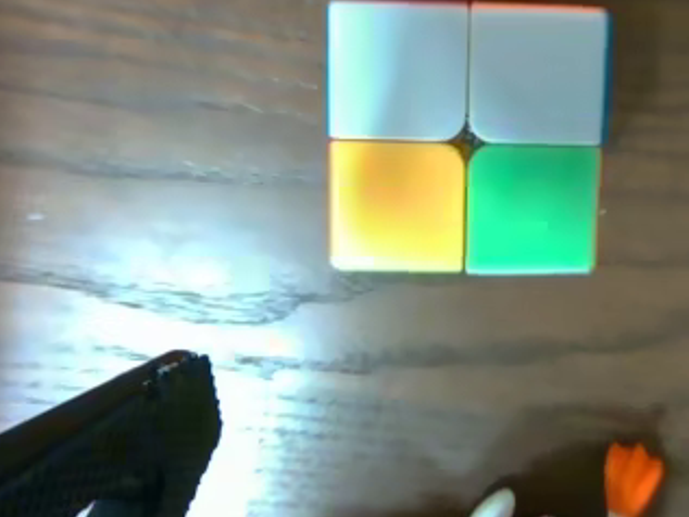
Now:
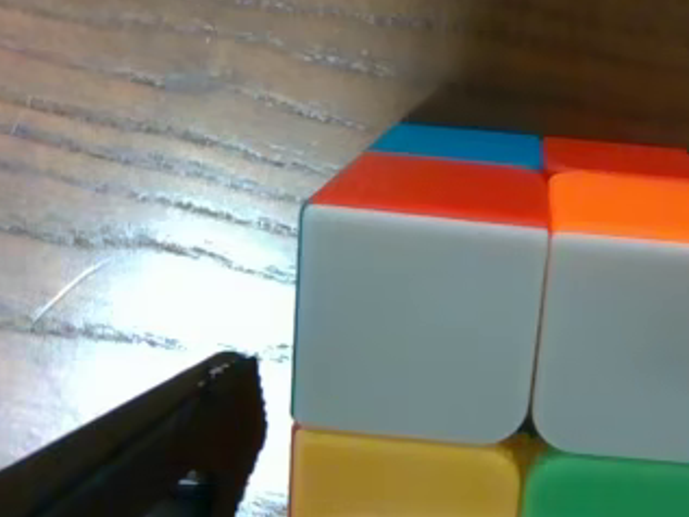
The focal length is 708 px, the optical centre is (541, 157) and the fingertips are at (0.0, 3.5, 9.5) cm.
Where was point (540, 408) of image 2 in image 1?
[472, 116]
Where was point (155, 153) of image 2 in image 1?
[200, 37]
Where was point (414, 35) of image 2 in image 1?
out of view
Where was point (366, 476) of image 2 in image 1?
[373, 167]
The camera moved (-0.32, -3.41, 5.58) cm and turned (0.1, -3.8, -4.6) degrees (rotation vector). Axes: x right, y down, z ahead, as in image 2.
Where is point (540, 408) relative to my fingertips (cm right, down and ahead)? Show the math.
In image 1: (472, 116)
Lens distortion: small
Corrected for the turn = (472, 116) rotated by (-0.1, 3.8, 4.6) degrees = (523, 114)
Shift in y = 114 - 408 = -294 px
Pixels from centre = 114 - 157 = -43 px
Depth = (focal length · move down - pixels from centre · move ahead) / shift = (708 · (-3.41) - (-43) · 5.58) / (-294) = (-2414.28 - (-239.94)) / (-294) = -2174.34 / (-294) = 7.4 cm
Right of the camera = (x - centre x) · depth / focal length = (540 - 541) · 7.4 / 708 = 0.0 cm
Down from the camera = (y - centre y) · depth / focal length = (408 - 157) · 7.4 / 708 = 2.6 cm
Offset = (right, down, depth) - fingertips = (0.0, 2.6, 7.4) - (0.0, 3.5, 9.5) = (0.0, -0.9, -2.1) cm
Between the fingers? maybe
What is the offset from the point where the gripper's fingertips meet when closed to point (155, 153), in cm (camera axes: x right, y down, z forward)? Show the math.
In image 1: (200, 37)
Lens distortion: small
Corrected for the turn = (200, 37) rotated by (-0.1, 3.8, 4.6) degrees = (266, 17)
Shift in y = 17 - 153 = -136 px
Pixels from centre = 17 - 157 = -140 px
Depth = (focal length · move down - pixels from centre · move ahead) / shift = (708 · (-3.41) - (-140) · 5.58) / (-136) = (-2414.28 - (-781.2)) / (-136) = -1633.08 / (-136) = 12.0 cm
Right of the camera = (x - centre x) · depth / focal length = (155 - 541) · 12.0 / 708 = -6.5 cm
Down from the camera = (y - centre y) · depth / focal length = (153 - 157) · 12.0 / 708 = -0.1 cm
Offset = (right, down, depth) - fingertips = (-6.5, -0.1, 12.0) - (0.0, 3.5, 9.5) = (-6.5, -3.6, 2.5) cm
Between the fingers? no
